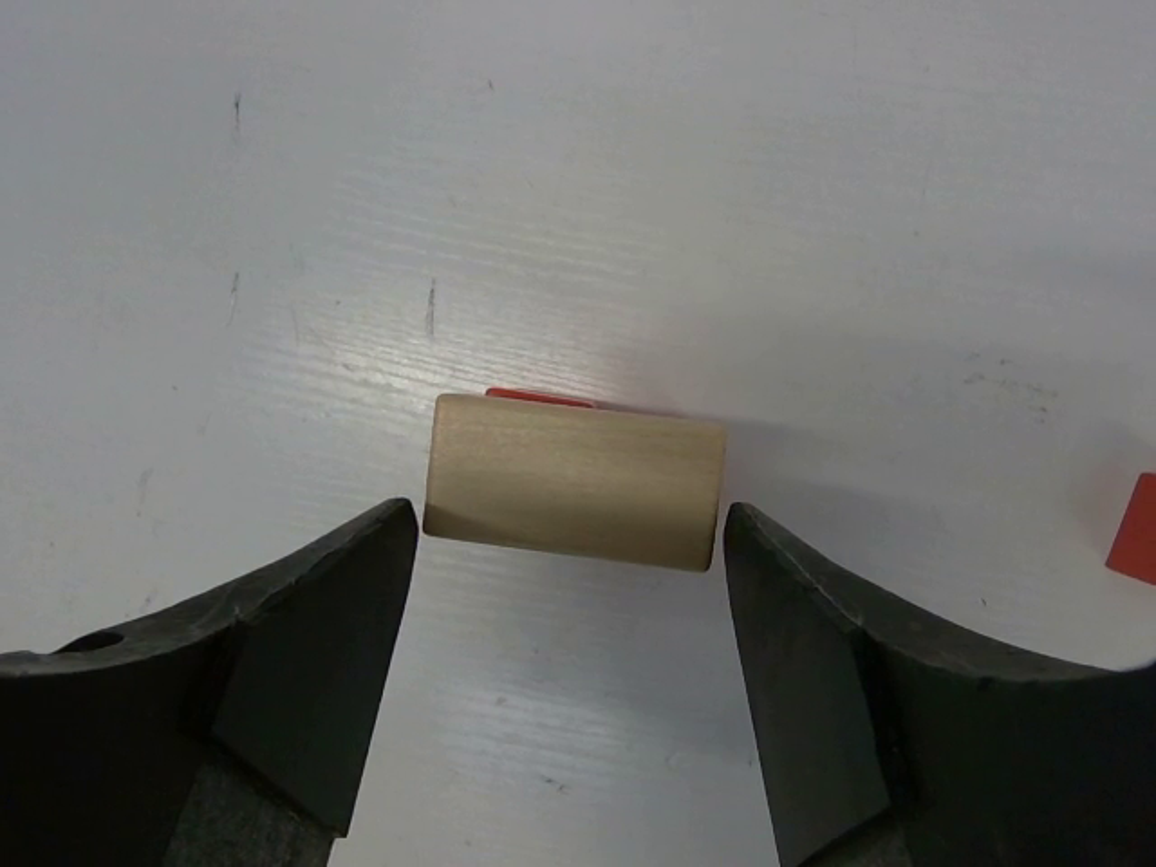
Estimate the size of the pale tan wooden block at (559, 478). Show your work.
Real size ≈ 5.7 cm
Opposite edges: (430, 462), (717, 498)
Size in the image = sqrt((717 - 430)^2 + (498 - 462)^2) = 289 px
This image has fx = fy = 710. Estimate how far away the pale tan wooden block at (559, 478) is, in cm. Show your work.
Depth = focal length * real size / size in the image = 710 * 5.7 / 289 = 14.0 cm
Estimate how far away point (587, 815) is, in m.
0.22
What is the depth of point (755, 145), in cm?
20.8
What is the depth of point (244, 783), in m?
0.08
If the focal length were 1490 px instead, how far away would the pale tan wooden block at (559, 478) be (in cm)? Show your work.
Depth = focal length * real size / size in the image = 1490 * 5.7 / 289 = 29.4 cm
